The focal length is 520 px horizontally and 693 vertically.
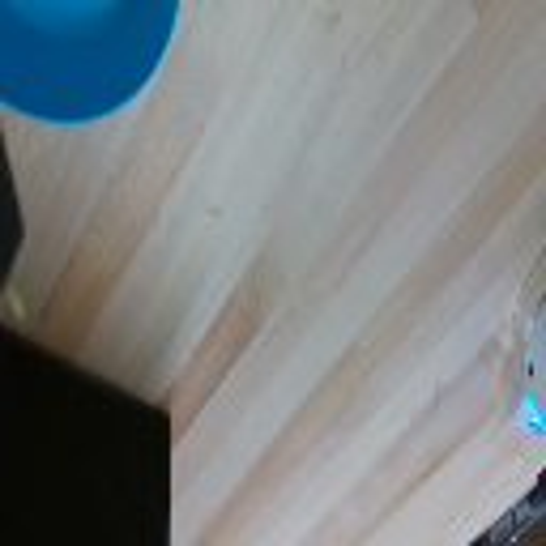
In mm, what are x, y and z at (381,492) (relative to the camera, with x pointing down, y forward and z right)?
(149, 476, 97)

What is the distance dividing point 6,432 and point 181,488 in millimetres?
173

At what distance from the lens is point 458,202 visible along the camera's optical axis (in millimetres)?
354

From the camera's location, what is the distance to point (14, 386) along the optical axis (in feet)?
1.076

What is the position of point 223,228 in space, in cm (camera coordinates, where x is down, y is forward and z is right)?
(-2.1, 34.5, -3.3)

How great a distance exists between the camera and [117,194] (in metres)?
0.326

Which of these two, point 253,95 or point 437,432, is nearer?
point 253,95

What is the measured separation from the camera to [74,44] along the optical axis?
0.893 feet

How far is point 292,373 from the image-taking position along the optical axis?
40.7 cm

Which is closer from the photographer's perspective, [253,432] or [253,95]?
[253,95]

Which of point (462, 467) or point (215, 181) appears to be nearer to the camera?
point (215, 181)

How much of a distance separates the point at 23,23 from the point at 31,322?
15.5cm

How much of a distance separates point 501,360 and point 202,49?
290 millimetres

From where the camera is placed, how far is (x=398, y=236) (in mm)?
362

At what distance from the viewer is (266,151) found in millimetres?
324

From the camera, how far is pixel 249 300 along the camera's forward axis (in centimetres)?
37.2

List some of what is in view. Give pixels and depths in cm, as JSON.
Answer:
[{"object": "bowl", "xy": [70, 49], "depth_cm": 27.1}, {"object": "dark block", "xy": [74, 458], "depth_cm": 32.5}]

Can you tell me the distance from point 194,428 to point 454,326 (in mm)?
211
